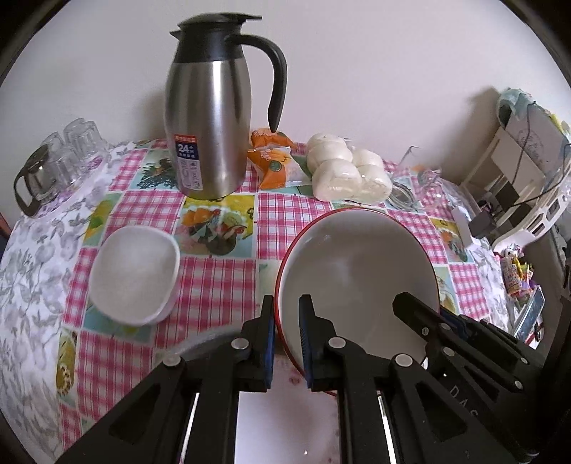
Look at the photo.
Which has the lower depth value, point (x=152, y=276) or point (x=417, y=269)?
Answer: Point (x=417, y=269)
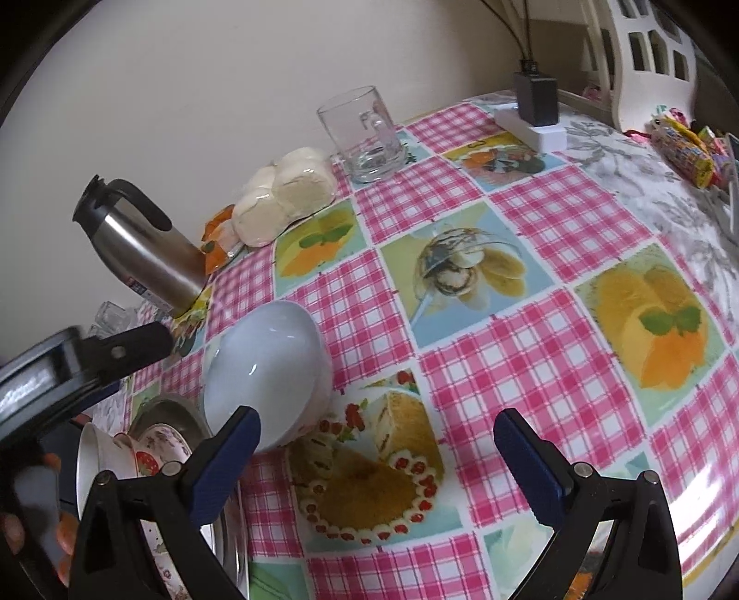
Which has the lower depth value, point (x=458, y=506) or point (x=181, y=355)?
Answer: Point (x=458, y=506)
